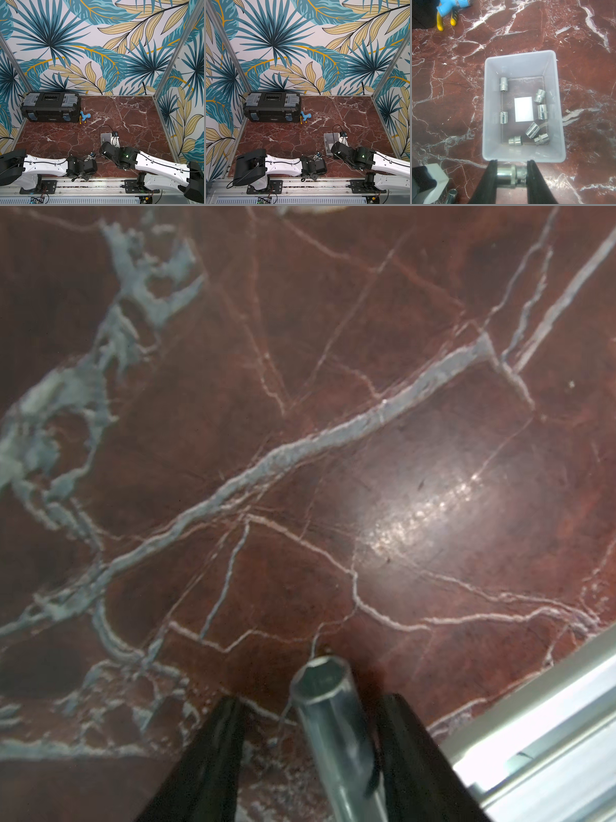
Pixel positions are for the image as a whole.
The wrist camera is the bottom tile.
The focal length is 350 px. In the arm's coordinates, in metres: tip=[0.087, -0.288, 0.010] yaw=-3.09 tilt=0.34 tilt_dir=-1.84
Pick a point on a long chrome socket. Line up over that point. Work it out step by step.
Long chrome socket: pixel (332, 733)
Where the gripper would land: (308, 707)
Offset right in the picture ≈ 0.006 m
Offset up in the picture ≈ -0.003 m
Picture right, in the arm's axes = (cos(yaw), sin(yaw)) = (cos(-3.09), sin(-3.09)) = (-0.999, -0.052)
Picture up, in the arm's axes = (-sin(yaw), cos(yaw)) = (0.052, -0.999)
Move = offset right × picture right + offset up × picture up = 0.006 × (-0.999, -0.052) + (-0.003) × (0.052, -0.999) = (-0.006, 0.003) m
Goal = tip + move = (0.087, -0.288) + (-0.006, 0.003) = (0.081, -0.285) m
Distance to move = √((-0.006)² + 0.003²) = 0.007 m
Already lined up (within 0.02 m)? 0.007 < 0.02, so yes
